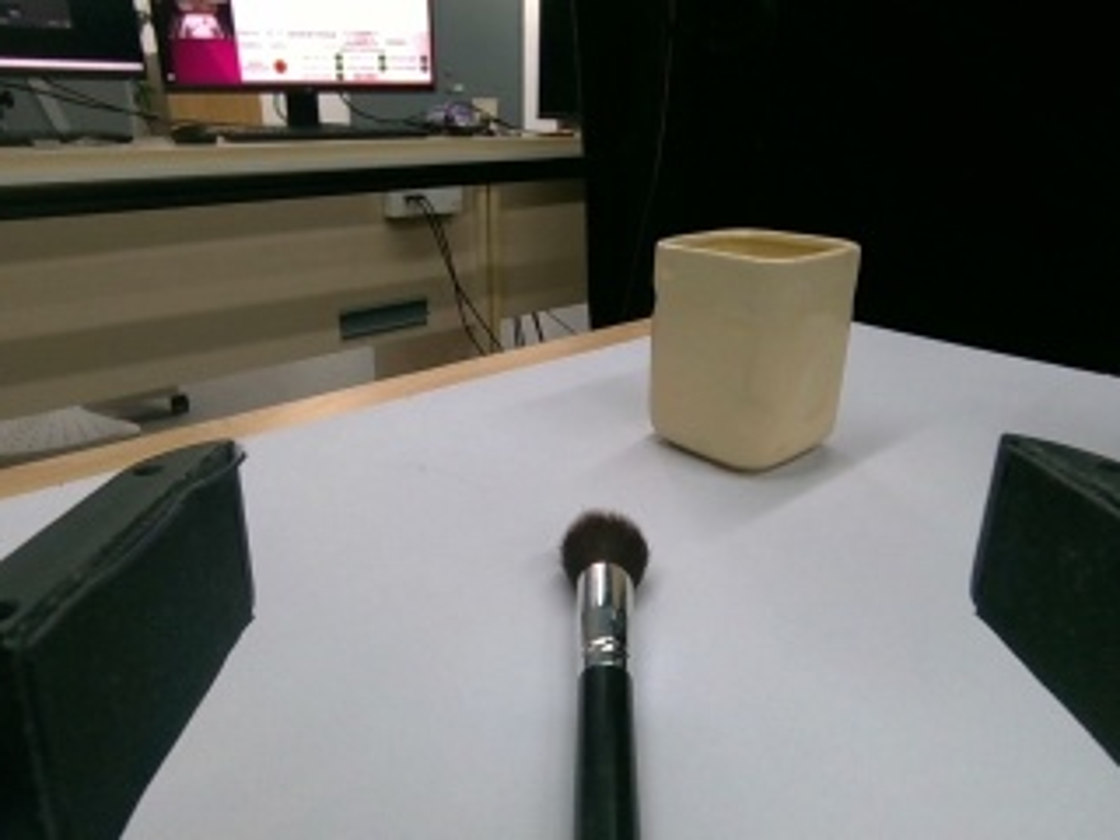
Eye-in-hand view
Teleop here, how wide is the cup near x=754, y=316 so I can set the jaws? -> 0.098 m
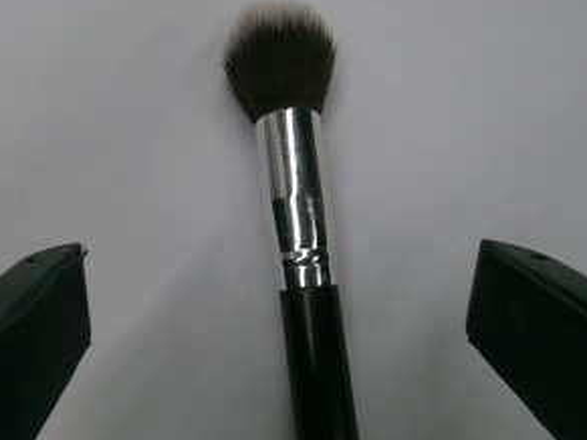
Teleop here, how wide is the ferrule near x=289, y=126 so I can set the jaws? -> 0.016 m
